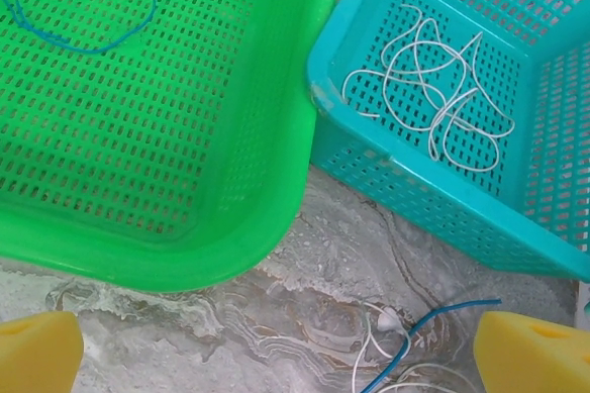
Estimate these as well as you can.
Input: Is the claim 'the teal basket at column 516, row 215 is not on the left side of the photo' correct?
Output: yes
Input: Suppose someone pokes the teal basket at column 516, row 215 so it slides left in the picture; does it go away from the centre or toward the centre of the frame?
Output: toward the centre
